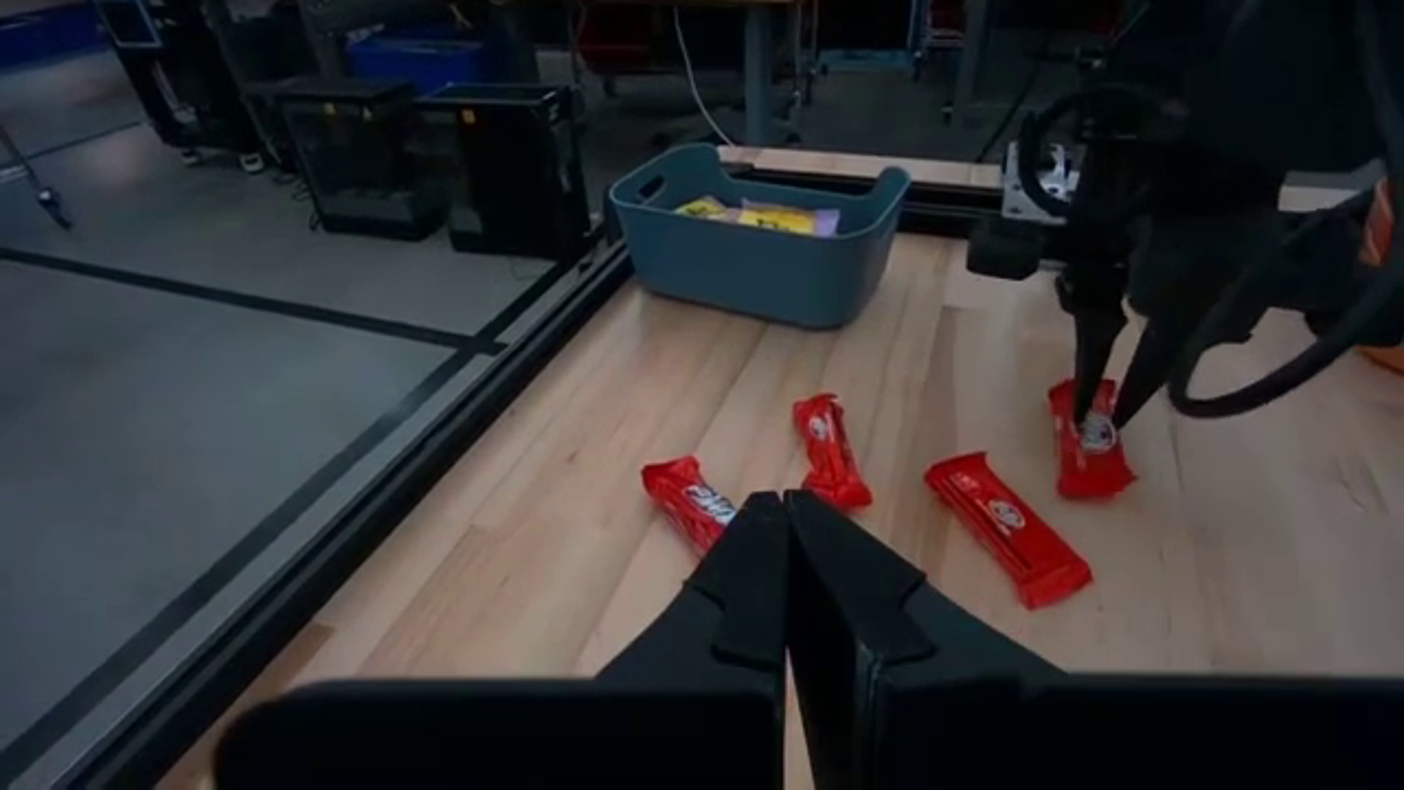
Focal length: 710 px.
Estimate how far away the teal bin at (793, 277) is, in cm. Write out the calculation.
True size ≈ 19.2 cm
Edges: (620, 220), (886, 252)
Size in pixels = √((886 - 620)² + (252 - 220)²) = 268 px
Depth = focal length · true size / size in pixels = 710 · 19.2 / 268 = 50.9 cm
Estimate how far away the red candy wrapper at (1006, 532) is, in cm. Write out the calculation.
True size ≈ 8.6 cm
Edges: (942, 463), (1067, 596)
Size in pixels = √((1067 - 942)² + (596 - 463)²) = 183 px
Depth = focal length · true size / size in pixels = 710 · 8.6 / 183 = 33.4 cm
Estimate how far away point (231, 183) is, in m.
3.276
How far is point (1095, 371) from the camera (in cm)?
36.9
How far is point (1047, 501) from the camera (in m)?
0.368
